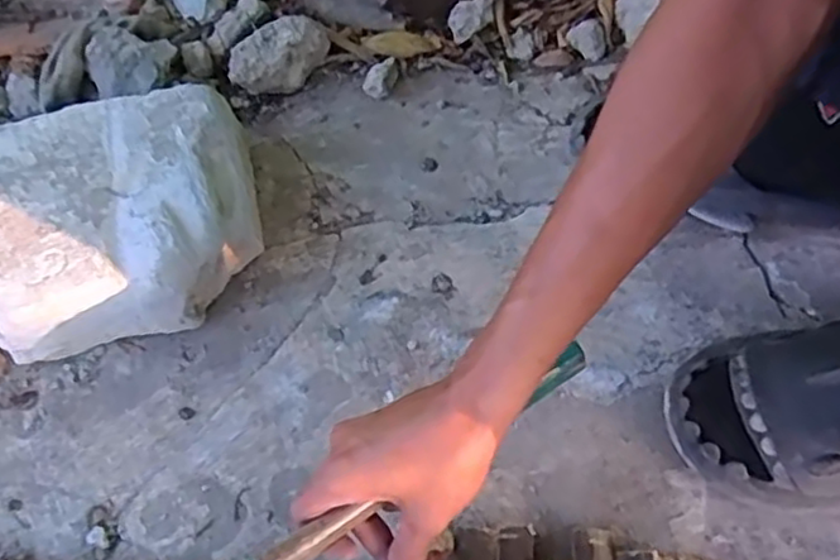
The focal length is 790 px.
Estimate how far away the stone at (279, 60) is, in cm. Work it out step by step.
Endpoints: (230, 53), (328, 53)
True size ≈ 9.9 cm
Size in pixels = 328 - 230 = 98 px
Distance = focal length * true size / size in pixels = 790 * 9.9 / 98 = 79.8 cm
